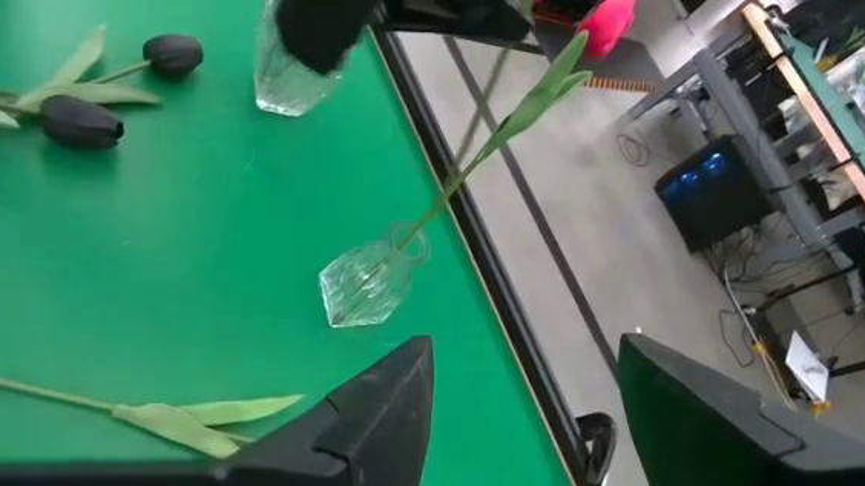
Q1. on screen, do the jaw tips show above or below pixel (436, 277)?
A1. In the photo, the jaw tips are below pixel (436, 277).

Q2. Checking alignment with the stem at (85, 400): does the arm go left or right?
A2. Left!

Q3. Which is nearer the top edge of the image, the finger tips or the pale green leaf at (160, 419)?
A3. The finger tips are nearer the top of the image than the pale green leaf at (160, 419).

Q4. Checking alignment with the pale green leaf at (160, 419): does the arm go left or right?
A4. Left!

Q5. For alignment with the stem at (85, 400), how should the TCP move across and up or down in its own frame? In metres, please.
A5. In the gripper frame, pointing the fingers straight at the stem at (85, 400) calls for a shift of 0.265 metres to the left and 0.129 metres down.

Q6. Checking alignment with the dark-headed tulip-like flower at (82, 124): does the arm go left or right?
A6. Left!

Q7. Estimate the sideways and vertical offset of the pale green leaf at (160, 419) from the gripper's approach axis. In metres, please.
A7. Go 0.228 metres to the left and 0.151 metres down.

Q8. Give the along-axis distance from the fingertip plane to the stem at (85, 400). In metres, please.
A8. The stem at (85, 400): 0.167 metres.

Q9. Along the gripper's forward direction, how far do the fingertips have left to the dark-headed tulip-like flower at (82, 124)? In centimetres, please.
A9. It's 26.8 centimetres.

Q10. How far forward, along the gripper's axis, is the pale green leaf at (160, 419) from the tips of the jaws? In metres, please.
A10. Something like 0.177 metres.

